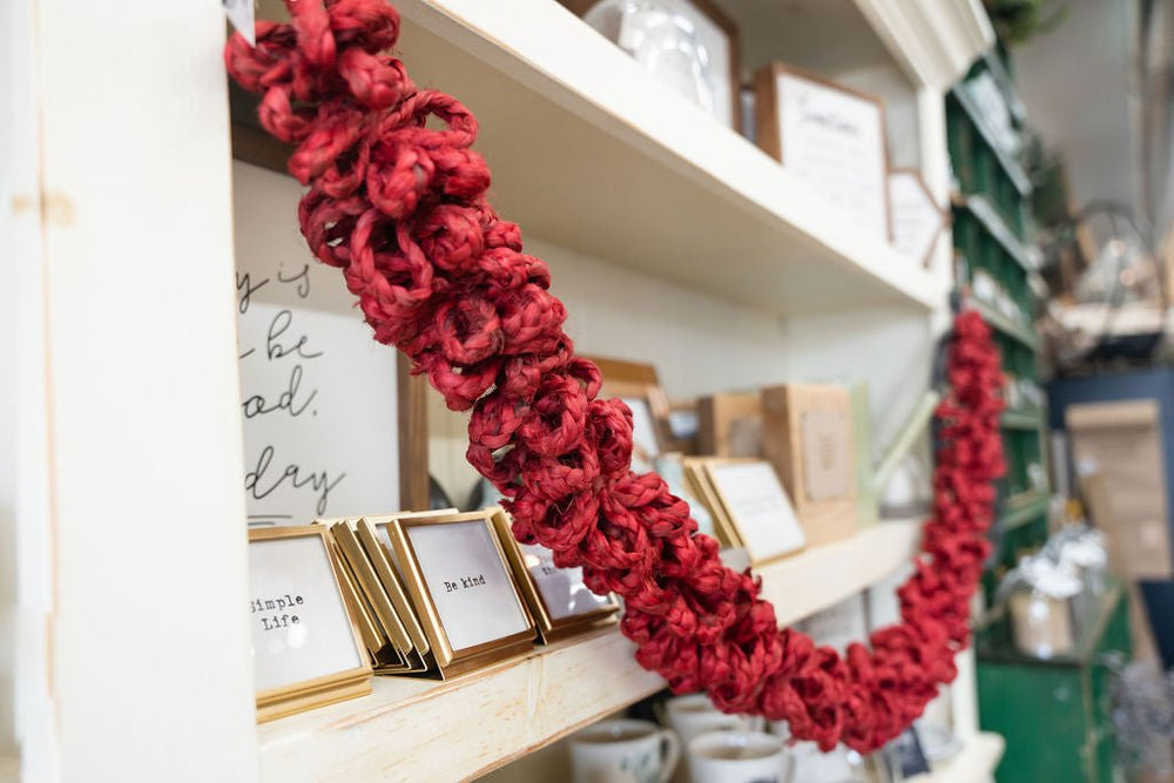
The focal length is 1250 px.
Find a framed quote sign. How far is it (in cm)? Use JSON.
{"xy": [314, 376], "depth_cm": 78.0}
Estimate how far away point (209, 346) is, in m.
0.55
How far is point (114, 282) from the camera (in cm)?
52.8
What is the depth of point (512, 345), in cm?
59.2
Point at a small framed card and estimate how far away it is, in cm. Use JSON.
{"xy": [303, 623], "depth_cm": 62.0}
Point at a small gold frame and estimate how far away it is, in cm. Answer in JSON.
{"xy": [334, 680], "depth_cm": 61.0}
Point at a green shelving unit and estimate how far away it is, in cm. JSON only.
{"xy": [1003, 283], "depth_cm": 194.2}
